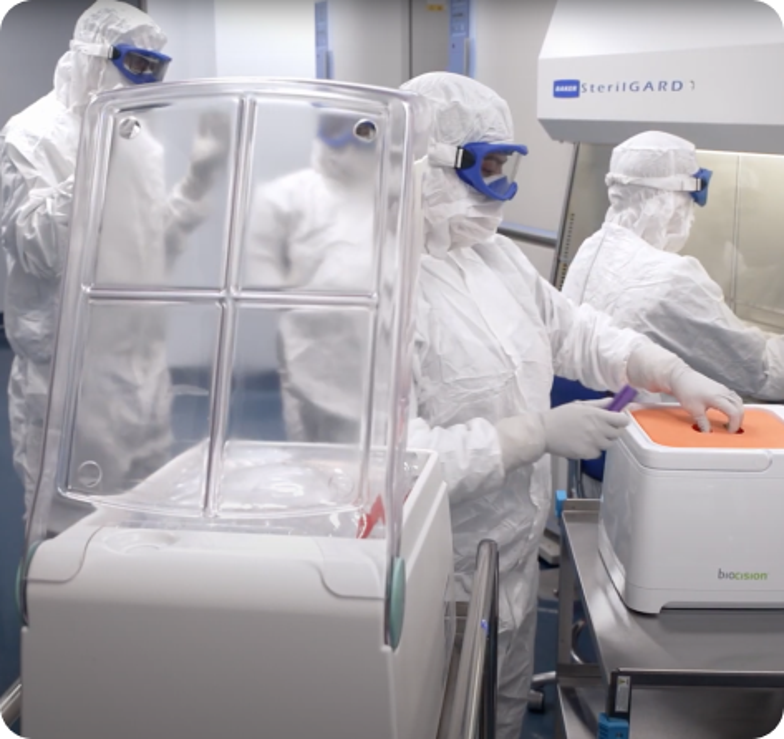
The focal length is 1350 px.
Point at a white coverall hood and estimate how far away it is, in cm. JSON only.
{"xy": [443, 183], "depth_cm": 228.8}
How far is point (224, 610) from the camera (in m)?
1.480
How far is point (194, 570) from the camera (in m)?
1.493
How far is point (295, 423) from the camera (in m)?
1.709
